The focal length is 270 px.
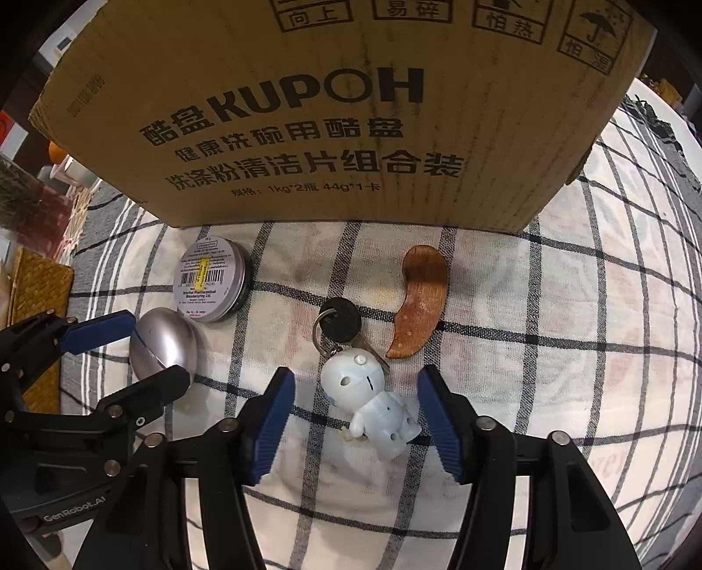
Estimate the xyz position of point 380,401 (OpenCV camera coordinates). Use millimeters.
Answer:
(10, 40, 104)

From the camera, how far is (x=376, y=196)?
0.369 feet

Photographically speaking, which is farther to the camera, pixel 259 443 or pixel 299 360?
pixel 299 360

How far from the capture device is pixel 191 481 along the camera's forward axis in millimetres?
126

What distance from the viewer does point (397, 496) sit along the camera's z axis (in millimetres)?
110

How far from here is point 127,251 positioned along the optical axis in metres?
0.176

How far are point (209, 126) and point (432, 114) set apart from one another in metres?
0.073

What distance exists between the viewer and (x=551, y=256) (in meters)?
0.123

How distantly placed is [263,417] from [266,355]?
2.31 inches

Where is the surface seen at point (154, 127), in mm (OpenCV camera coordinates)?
(-74, -64, 63)

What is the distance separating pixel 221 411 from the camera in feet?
0.437

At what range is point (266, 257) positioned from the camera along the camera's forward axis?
14.8cm

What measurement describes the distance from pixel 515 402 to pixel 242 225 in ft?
0.609

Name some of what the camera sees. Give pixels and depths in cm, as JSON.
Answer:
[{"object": "cardboard box", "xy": [307, 110], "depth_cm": 6.5}, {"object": "white figurine keychain", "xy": [373, 404], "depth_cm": 10.3}]

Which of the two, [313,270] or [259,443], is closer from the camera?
[259,443]

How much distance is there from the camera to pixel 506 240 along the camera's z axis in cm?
12.9

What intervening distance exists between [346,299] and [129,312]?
144 millimetres

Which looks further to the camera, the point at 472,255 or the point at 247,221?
the point at 247,221
